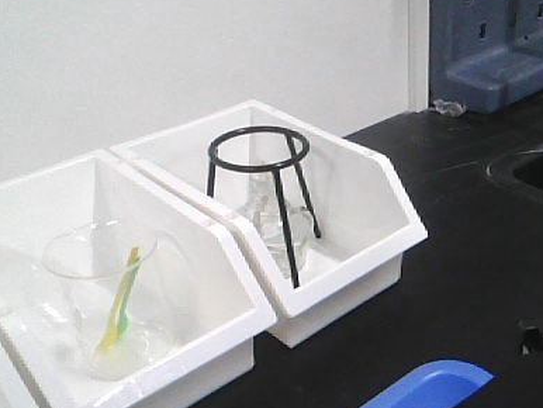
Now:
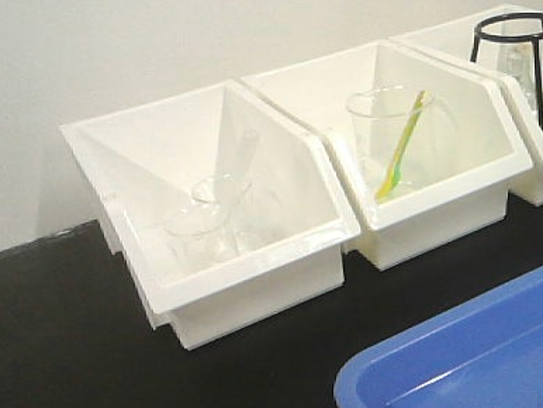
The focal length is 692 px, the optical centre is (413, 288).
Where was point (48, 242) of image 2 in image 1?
out of view
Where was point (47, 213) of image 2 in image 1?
out of view
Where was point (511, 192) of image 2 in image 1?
[262, 329]
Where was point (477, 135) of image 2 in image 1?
[212, 284]
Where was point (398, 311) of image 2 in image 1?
out of view
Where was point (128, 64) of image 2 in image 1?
out of view
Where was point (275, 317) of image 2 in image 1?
out of view
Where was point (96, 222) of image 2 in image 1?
out of view
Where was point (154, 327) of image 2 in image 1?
out of view
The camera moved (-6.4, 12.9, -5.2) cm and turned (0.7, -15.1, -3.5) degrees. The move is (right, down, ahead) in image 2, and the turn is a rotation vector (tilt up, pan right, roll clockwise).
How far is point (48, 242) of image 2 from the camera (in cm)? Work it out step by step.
In image 1: out of view, so can't triangulate
Depth ≈ 66.1 cm
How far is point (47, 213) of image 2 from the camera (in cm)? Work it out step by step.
In image 1: out of view, so can't triangulate
Depth ≈ 66.4 cm
